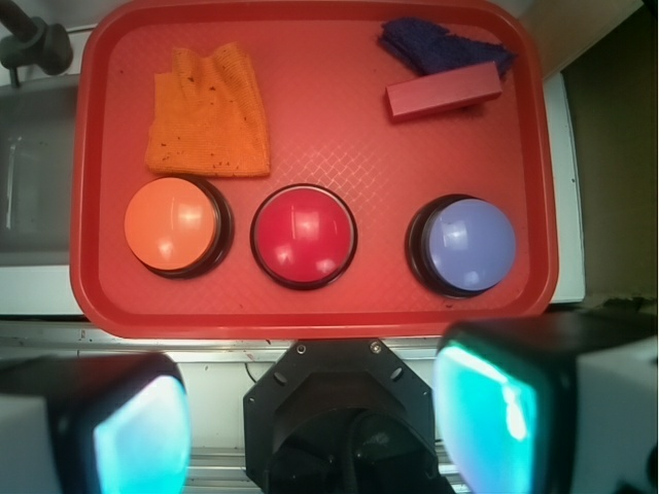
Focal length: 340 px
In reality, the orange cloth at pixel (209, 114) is 9.9 centimetres wide.
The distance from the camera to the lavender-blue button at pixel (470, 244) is 26.0 centimetres.
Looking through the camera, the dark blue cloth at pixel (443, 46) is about 29.3 centimetres away.
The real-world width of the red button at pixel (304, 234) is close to 8.2 centimetres.
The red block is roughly 3.2 centimetres across.
